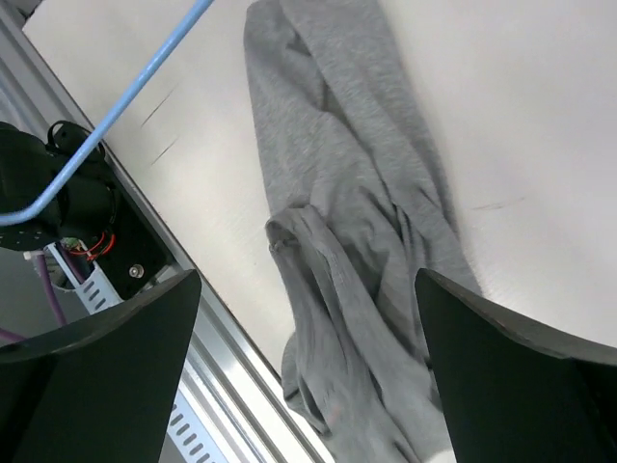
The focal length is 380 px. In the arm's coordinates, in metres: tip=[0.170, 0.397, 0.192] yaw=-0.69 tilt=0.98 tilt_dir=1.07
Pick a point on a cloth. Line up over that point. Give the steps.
Cloth: pixel (357, 190)
Going straight down, the gripper lands at: (362, 271)
Offset right in the image ≈ -0.002 m
Offset up in the image ≈ 0.066 m
Image right, in the arm's axes = (cos(yaw), sin(yaw)) = (cos(-0.69), sin(-0.69)) = (0.771, -0.637)
Image up, in the arm's axes = (-sin(yaw), cos(yaw)) = (0.637, 0.771)
Move = offset right · image right + offset up · image up = -0.002 · (0.771, -0.637) + 0.066 · (0.637, 0.771) = (0.041, 0.052) m
Target = tip + move = (0.170, 0.397) + (0.041, 0.052) = (0.211, 0.449) m
Distance to move = √(0.041² + 0.052²) = 0.066 m
Lined up already (within 0.02 m)? 0.066 ≥ 0.02, so no
